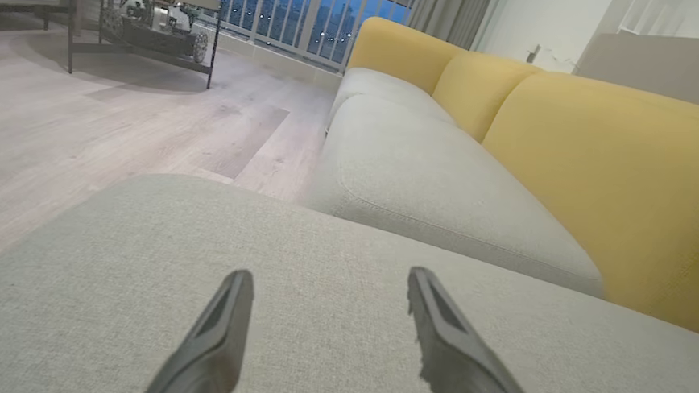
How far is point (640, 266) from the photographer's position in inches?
28.49

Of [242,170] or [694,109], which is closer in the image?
[694,109]

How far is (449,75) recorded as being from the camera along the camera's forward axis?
2.357 metres

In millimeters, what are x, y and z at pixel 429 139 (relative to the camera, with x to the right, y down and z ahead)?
(215, -154, 1092)

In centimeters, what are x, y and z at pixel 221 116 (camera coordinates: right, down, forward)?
(-58.6, -36.6, 177.8)

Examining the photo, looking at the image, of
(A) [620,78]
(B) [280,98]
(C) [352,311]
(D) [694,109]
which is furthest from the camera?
(B) [280,98]

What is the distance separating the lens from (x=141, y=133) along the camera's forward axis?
4.426 ft

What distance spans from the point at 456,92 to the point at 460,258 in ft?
5.896

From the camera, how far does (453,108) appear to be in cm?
205.1

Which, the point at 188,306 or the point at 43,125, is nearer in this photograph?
the point at 188,306

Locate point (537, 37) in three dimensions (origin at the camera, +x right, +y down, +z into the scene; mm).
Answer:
(977, -830, 2130)

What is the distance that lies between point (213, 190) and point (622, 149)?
0.875m

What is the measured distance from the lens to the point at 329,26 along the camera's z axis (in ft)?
11.050

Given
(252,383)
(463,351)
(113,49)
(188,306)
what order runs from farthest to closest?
(113,49) > (188,306) > (252,383) > (463,351)

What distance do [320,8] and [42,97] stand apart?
8.156 feet

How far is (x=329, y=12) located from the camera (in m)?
3.336

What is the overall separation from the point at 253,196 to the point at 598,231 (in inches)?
29.45

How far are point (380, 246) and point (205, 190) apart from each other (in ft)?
0.677

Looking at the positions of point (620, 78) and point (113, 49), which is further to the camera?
point (113, 49)

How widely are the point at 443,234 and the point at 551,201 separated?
50.6 cm

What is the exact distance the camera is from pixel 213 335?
8.2 centimetres

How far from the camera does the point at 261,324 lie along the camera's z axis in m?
0.273

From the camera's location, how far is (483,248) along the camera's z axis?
682mm
